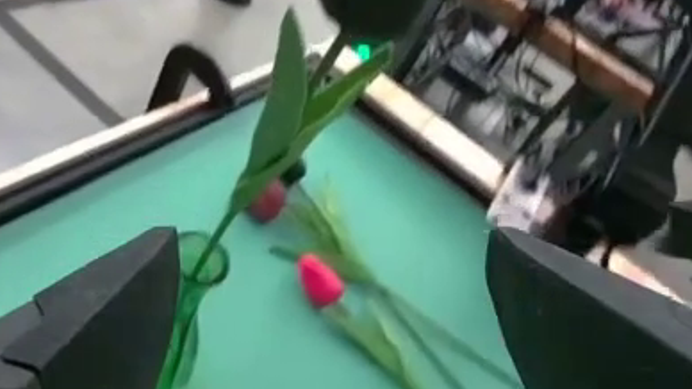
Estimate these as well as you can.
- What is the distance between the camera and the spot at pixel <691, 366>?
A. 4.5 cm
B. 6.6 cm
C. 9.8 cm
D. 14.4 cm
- B
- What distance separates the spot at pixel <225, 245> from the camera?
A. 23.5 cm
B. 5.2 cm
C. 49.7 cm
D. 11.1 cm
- C
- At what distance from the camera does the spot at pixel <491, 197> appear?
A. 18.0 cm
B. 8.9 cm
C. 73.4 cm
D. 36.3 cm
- C
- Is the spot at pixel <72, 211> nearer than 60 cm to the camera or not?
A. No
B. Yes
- B
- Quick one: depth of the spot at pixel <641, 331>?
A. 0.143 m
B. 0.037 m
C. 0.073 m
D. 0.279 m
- C
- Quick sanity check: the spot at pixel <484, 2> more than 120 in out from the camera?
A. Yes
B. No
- B
